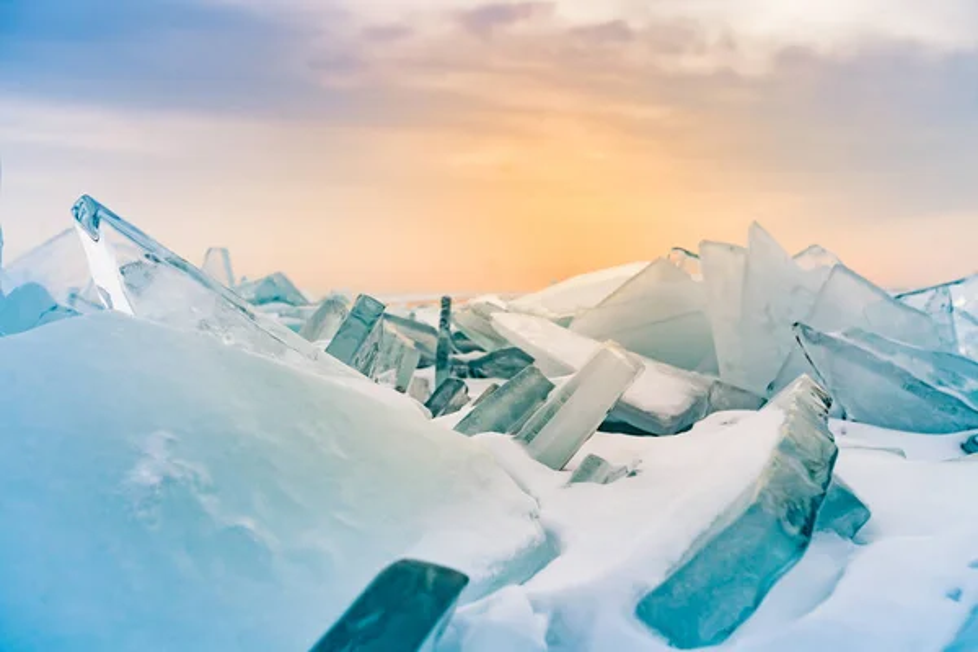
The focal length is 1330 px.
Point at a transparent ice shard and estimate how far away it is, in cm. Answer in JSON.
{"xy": [176, 290], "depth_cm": 368.6}
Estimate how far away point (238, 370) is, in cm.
321.5
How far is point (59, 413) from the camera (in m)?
2.960
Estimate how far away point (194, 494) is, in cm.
290.3
